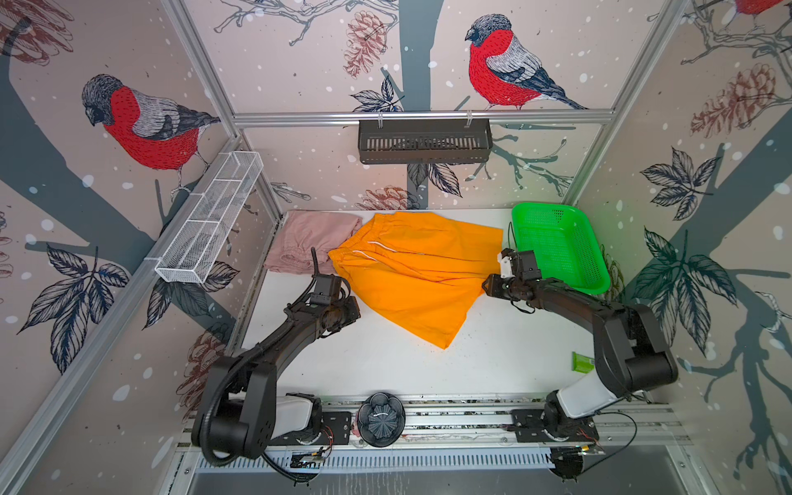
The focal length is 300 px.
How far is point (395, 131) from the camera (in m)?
0.940
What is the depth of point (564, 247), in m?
1.105
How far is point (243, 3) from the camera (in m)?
0.735
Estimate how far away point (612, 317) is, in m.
0.479
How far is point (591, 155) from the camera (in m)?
1.041
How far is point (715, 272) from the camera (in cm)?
64.0
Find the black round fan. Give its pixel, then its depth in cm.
(381, 416), 75.3 cm
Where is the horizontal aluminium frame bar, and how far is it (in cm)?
(367, 119), 91.6 cm
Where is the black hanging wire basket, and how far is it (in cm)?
(396, 141), 107.6 cm
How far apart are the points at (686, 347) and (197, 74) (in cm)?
142.0
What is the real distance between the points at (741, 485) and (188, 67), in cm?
159.4
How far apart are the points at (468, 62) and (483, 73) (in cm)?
5.8
